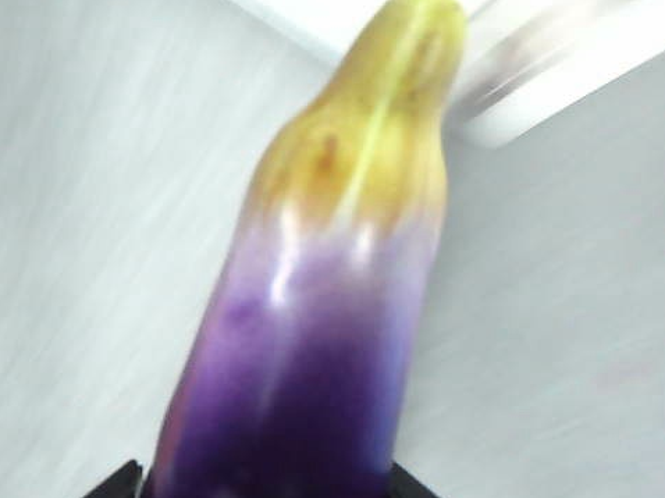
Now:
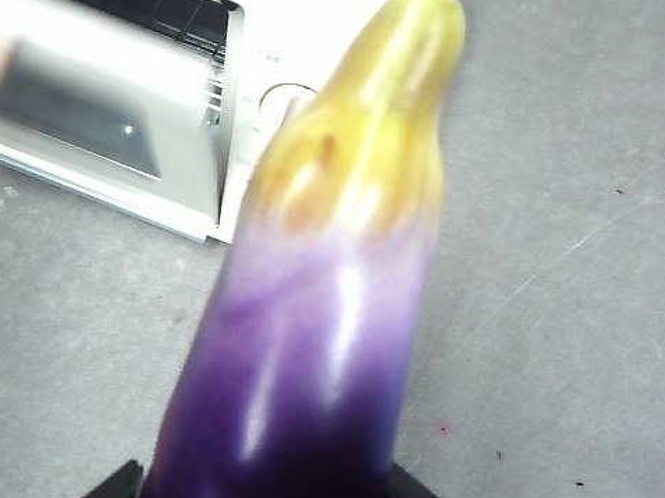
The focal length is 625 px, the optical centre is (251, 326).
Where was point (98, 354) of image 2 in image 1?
[191, 224]
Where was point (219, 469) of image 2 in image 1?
moved
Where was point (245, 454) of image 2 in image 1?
moved
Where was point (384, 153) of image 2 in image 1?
moved
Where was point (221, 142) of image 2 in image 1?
out of view
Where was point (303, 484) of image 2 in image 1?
moved
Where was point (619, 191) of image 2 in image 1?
out of view
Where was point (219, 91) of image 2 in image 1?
out of view
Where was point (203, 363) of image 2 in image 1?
moved
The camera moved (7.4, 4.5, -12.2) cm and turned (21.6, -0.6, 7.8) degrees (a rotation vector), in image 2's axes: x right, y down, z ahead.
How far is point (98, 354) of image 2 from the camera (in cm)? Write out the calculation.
In image 1: (191, 224)
Lens distortion: small
With the camera's turn undone = (191, 224) rotated by (-21.6, 0.6, -7.8) degrees = (200, 471)
Parallax in y = 471 - 354 = 117 px
Pixels from centre = 471 - 326 = 145 px
Depth = (focal length * move down - pixels from centre * move ahead) / parallax = (625 * 4.5 - 145 * (-12.2)) / 117 = (2812.5 - (-1769)) / 117 = 4581.5 / 117 = 39.2 cm
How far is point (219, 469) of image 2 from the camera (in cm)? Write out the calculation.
In image 1: it moved, so can't triangulate
Depth ~ 8.7 cm
